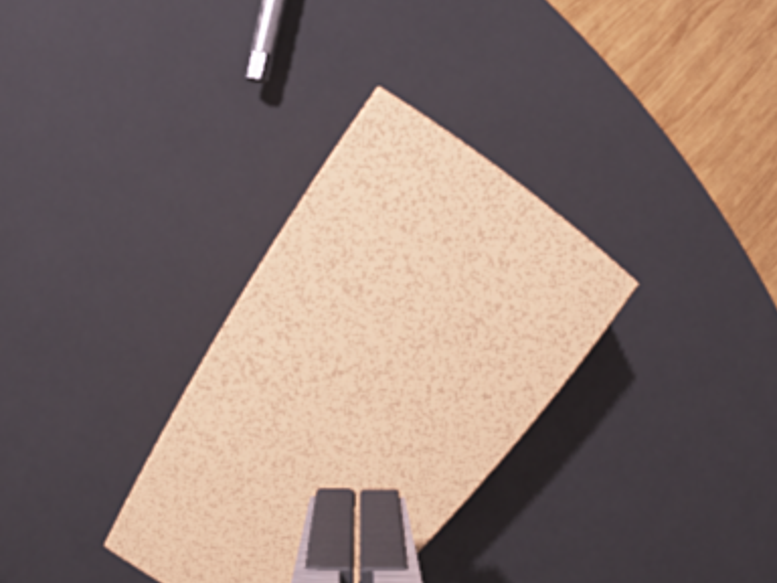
Input: if the hand moves 2 cm straight ahead, does it still fall short of the box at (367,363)
a) No
b) Yes
Output: b
Input: Needed: the hand-frame displacement taking the fingertips to the surface at (351,171).
a) 0.2 cm to the left, 7.0 cm up, 4.5 cm forward
b) 0.2 cm to the left, 7.0 cm down, 4.5 cm forward
Output: a
Input: Find the gripper displacement, left-right and up-down in the camera view, that aligns it with the box. Give it in cm.
Output: 0.2 cm to the right, 1.8 cm up
Input: Does the TCP fall short of the surface at (316,446) after 6 cm along its heading?
a) No
b) Yes
Output: a
